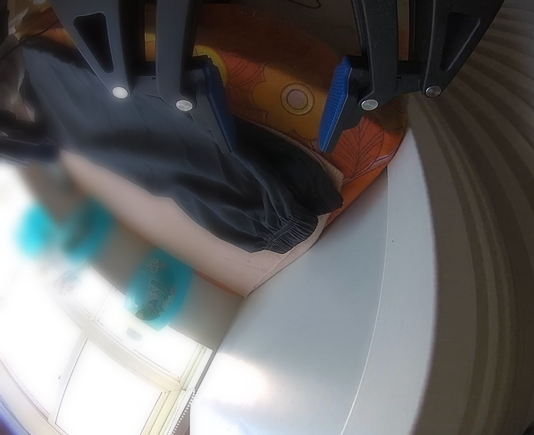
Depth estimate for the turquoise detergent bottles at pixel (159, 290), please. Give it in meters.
about 0.534 metres

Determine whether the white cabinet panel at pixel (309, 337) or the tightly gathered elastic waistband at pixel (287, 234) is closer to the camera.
the white cabinet panel

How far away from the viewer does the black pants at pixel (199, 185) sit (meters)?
about 0.209 metres

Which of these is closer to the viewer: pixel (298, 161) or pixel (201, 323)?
pixel (298, 161)

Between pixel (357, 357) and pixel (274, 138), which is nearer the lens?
pixel (357, 357)

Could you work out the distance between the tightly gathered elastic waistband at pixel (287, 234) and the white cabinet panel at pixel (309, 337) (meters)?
about 0.096 metres

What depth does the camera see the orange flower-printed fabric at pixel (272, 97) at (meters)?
about 0.145 metres

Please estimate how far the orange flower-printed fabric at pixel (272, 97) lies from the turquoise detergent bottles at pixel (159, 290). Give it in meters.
about 0.565 metres

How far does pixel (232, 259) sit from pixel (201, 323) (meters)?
about 0.330 metres

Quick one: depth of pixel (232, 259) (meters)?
about 0.404 metres

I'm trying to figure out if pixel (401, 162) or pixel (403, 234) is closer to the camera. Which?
pixel (403, 234)

